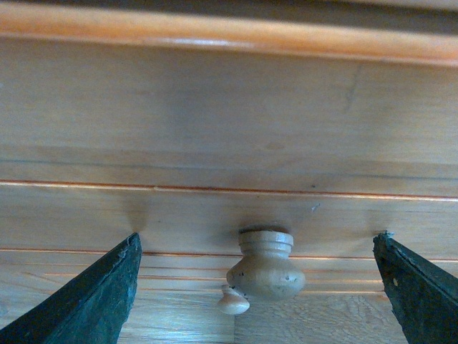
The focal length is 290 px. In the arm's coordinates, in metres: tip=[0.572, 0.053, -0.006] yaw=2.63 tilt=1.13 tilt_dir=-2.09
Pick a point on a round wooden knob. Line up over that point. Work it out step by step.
Round wooden knob: pixel (265, 266)
Going straight down, the gripper lands at: (251, 239)
Offset right in the picture ≈ 0.003 m
Offset up in the picture ≈ -0.012 m
Picture right, in the arm's axes = (cos(yaw), sin(yaw)) = (cos(2.63), sin(2.63)) = (-0.872, 0.490)
Picture up, in the arm's axes = (-sin(yaw), cos(yaw)) = (-0.490, -0.872)
Move = offset right * picture right + offset up * picture up = 0.003 * (-0.872, 0.490) + (-0.012) * (-0.490, -0.872) = (0.003, 0.012) m
Goal = tip + move = (0.572, 0.053) + (0.003, 0.012) = (0.575, 0.065) m
Distance to move = sqrt(0.003^2 + 0.012^2) = 0.012 m
Lined up before the move (within 0.02 m)? 0.012 < 0.02, so yes
